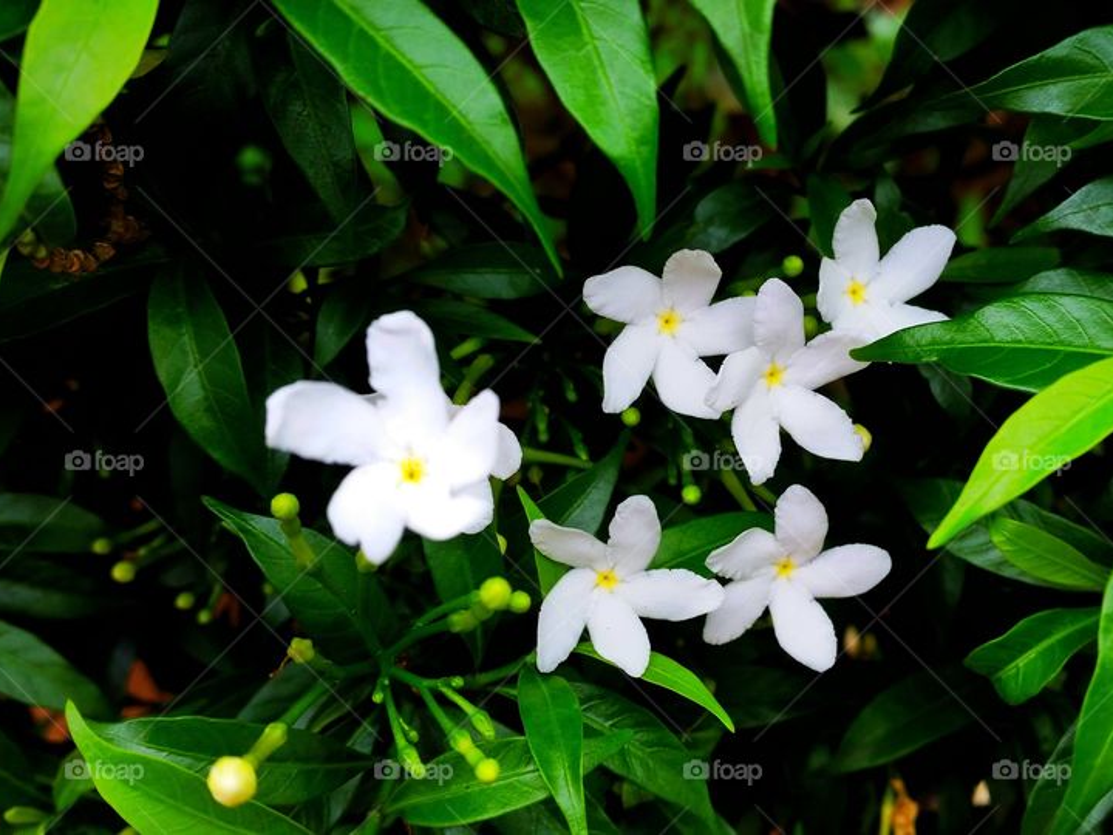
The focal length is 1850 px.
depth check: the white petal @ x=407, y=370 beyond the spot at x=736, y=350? No.
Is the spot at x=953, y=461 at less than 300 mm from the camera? No.
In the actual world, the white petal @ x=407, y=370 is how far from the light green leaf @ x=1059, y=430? 115 mm.
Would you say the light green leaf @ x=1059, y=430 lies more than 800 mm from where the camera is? No.
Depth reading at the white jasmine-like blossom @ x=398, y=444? 331 mm.
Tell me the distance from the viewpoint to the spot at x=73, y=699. 433 mm.
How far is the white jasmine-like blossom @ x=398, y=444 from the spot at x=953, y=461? 163 mm.
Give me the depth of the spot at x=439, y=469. 325 mm.
